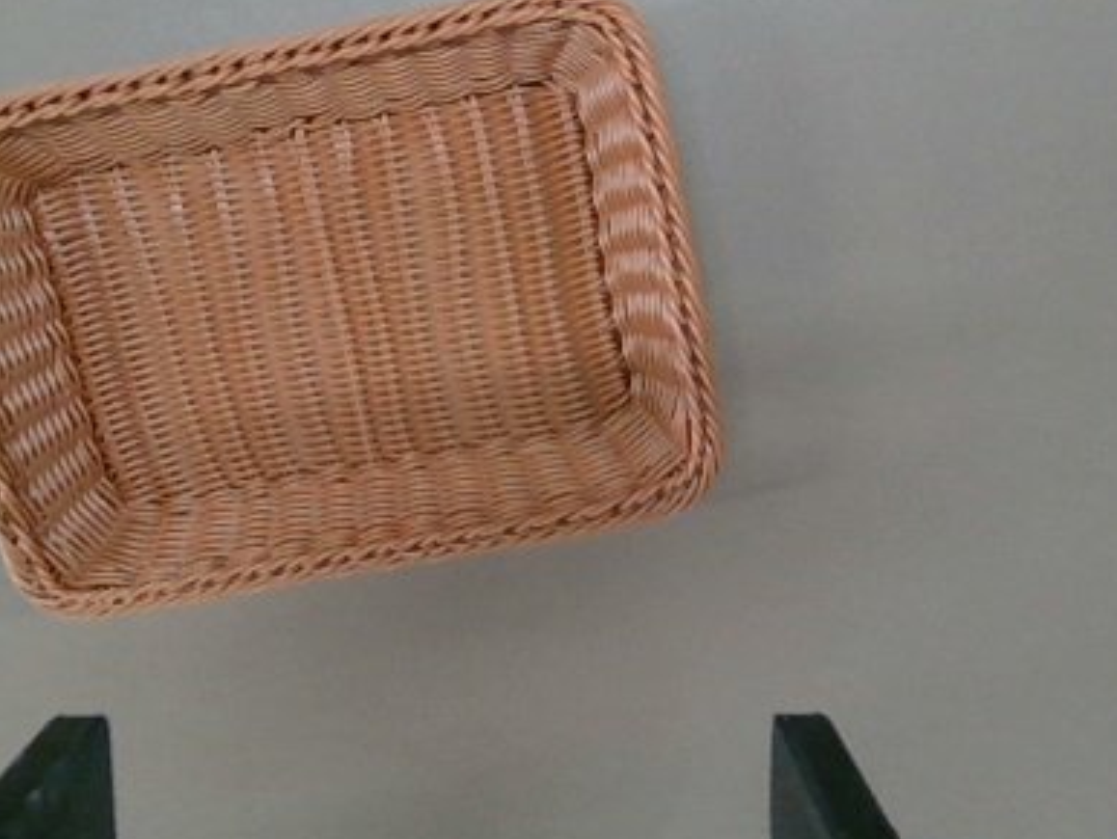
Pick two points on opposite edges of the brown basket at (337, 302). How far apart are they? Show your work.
Physical span ≈ 24.4 cm
Opposite edges: (260, 46), (364, 568)
Span in the image = sqrt((364 - 260)^2 + (568 - 46)^2) = 532 px
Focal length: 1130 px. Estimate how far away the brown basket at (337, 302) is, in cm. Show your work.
Distance = focal length * physical span / span in the image = 1130 * 24.4 / 532 = 51.8 cm
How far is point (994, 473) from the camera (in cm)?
57.8
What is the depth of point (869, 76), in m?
0.547
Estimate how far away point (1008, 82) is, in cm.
54.7
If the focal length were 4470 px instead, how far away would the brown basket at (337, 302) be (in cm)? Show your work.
Distance = focal length * physical span / span in the image = 4470 * 24.4 / 532 = 205.0 cm
